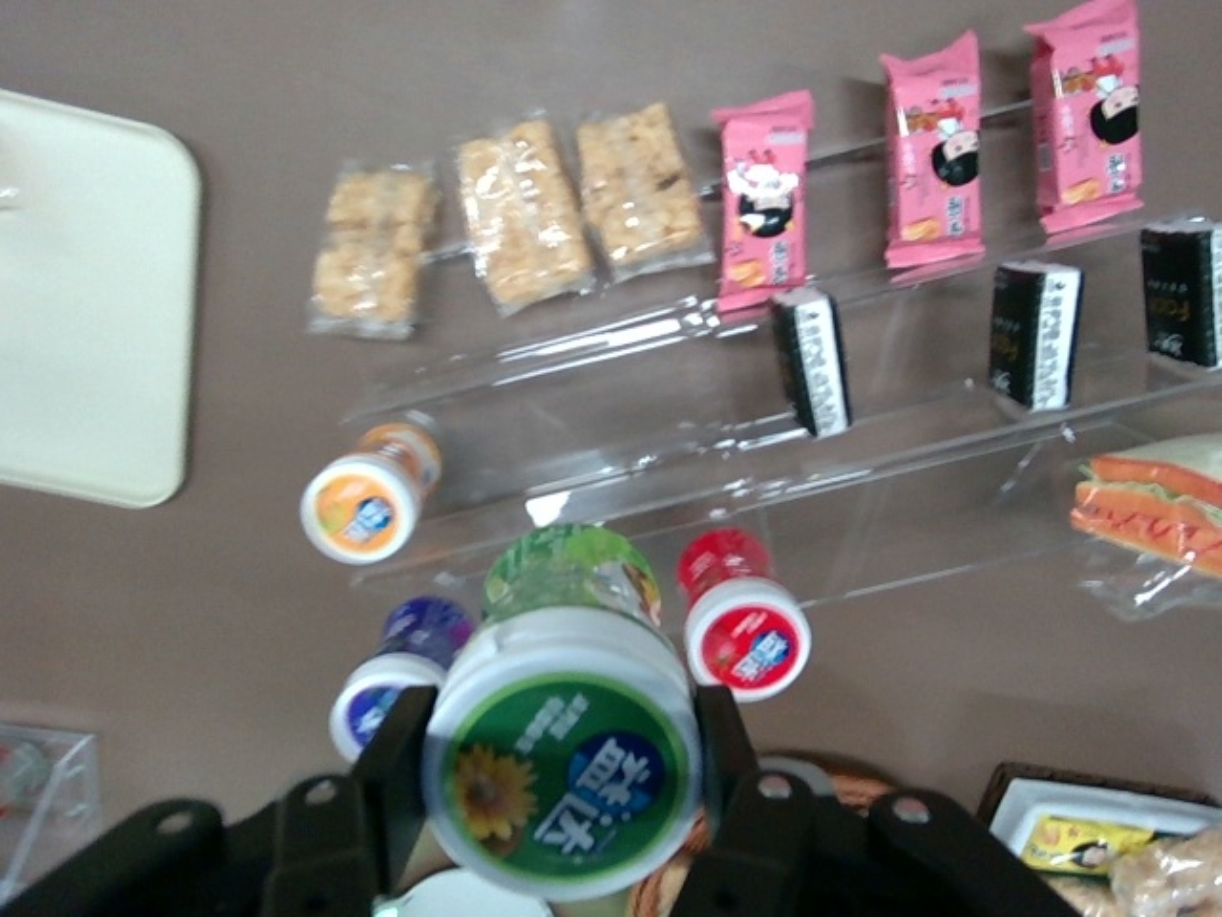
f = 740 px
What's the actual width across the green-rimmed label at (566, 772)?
Approx. 4.4 centimetres.
